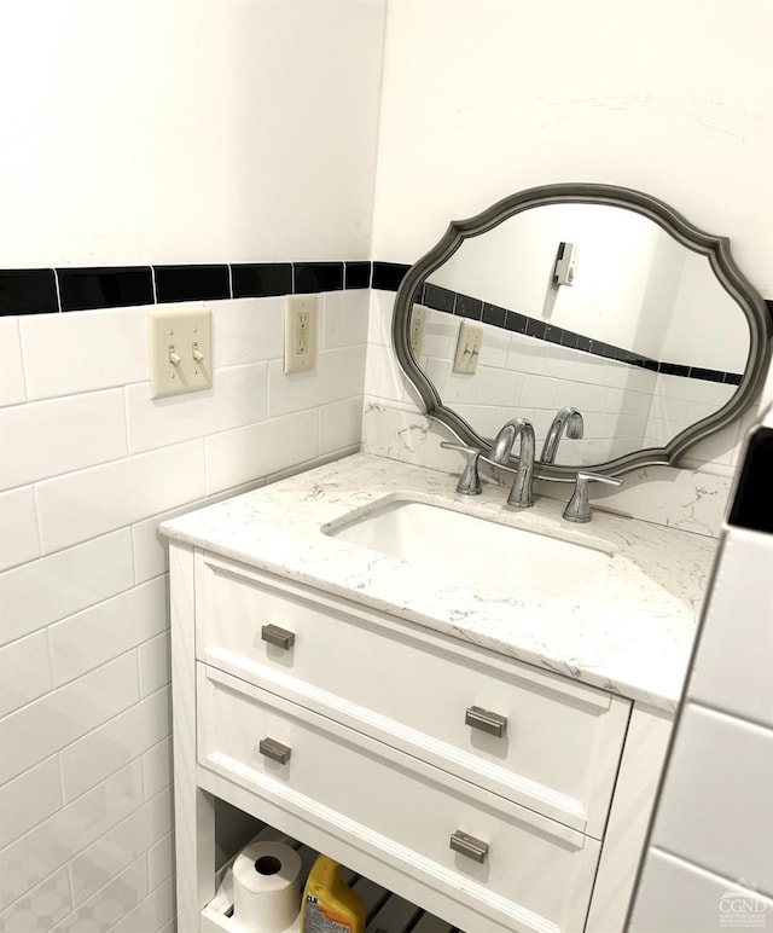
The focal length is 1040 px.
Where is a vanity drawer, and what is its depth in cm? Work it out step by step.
Pixel: (418, 691)
Endpoints: (197, 597), (614, 775)
Span in pixels = √((614 - 197)² + (775 - 597)²) = 453 px
Actual span ≈ 63.0 cm
Distance from the camera = focal length × actual span / span in pixels = 1040 × 63.0 / 453 = 144.6 cm
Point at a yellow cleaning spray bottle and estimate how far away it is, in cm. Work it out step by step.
Pixel: (330, 902)
Endpoints: (317, 857), (342, 932)
Span in pixels = √((342 - 317)² + (932 - 857)²) = 79 px
Actual span ≈ 13.0 cm
Distance from the camera = focal length × actual span / span in pixels = 1040 × 13.0 / 79 = 171.1 cm
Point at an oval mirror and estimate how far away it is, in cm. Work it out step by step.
Pixel: (581, 330)
Endpoints: (396, 308), (766, 348)
Span in pixels = √((766 - 396)² + (348 - 308)²) = 372 px
Actual span ≈ 61.5 cm
Distance from the camera = focal length × actual span / span in pixels = 1040 × 61.5 / 372 = 171.9 cm
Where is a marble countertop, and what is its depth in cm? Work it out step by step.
Pixel: (489, 618)
Endpoints: (161, 526), (692, 627)
Span in pixels = √((692 - 161)² + (627 - 526)²) = 541 px
Actual span ≈ 77.7 cm
Distance from the camera = focal length × actual span / span in pixels = 1040 × 77.7 / 541 = 149.4 cm
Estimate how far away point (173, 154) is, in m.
1.48
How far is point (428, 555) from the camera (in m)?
1.81
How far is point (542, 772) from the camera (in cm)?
138.5
